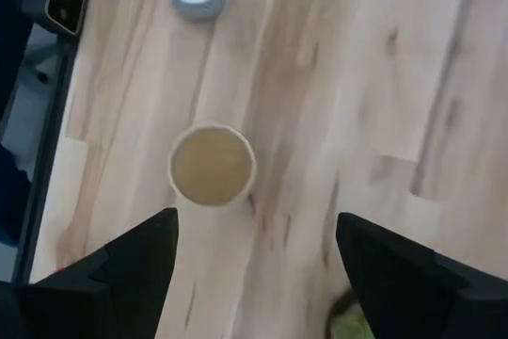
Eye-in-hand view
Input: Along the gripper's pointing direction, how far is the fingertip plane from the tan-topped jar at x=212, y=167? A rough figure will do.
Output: Around 10 centimetres to go.
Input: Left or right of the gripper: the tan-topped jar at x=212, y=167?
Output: Looks like left.
